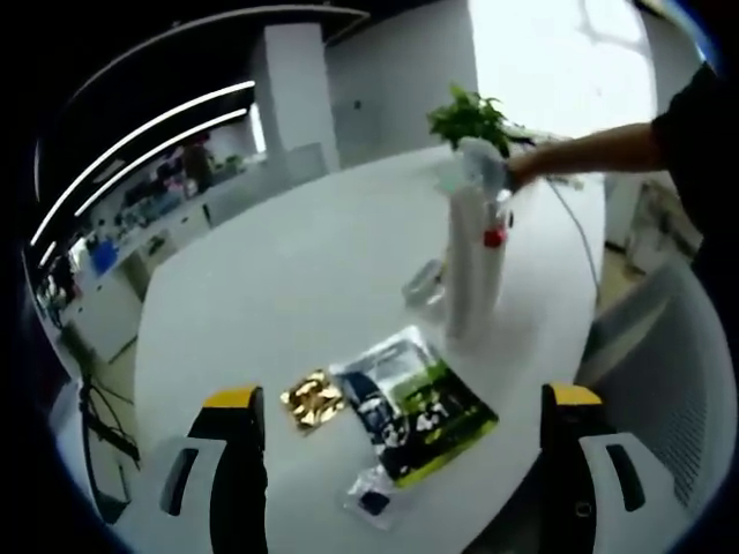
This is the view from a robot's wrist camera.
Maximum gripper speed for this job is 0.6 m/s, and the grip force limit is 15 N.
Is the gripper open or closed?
It is open.

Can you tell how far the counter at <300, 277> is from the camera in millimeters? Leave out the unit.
428

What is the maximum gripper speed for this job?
The maximum gripper speed is 0.6 m/s.

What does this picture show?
A gripper faces a white table holding a few packets, a tall white object and a green plant, while a person's arm reaches in from the right.

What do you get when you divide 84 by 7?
Dividing 84 by 7 gives 12.

